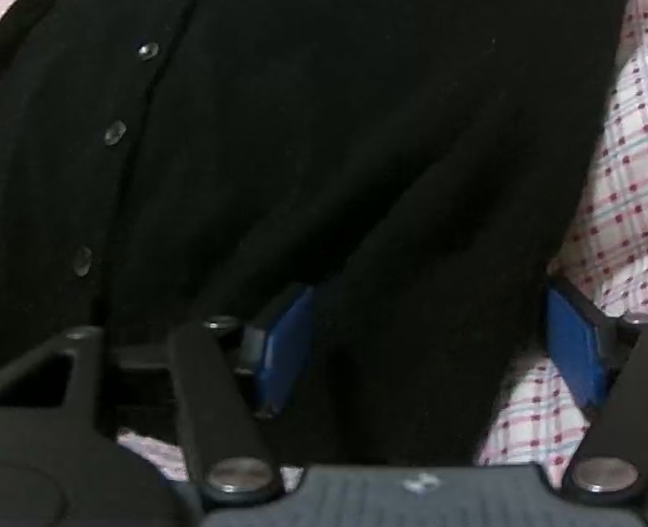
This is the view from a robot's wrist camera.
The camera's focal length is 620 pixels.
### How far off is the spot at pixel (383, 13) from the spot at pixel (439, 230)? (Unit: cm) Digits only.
10.6

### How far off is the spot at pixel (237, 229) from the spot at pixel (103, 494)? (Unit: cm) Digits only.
13.8

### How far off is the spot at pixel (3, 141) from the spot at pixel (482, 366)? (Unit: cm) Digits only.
28.5

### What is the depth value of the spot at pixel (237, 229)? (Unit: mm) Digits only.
192

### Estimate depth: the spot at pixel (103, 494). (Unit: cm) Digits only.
5.8

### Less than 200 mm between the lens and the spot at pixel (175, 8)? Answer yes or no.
no

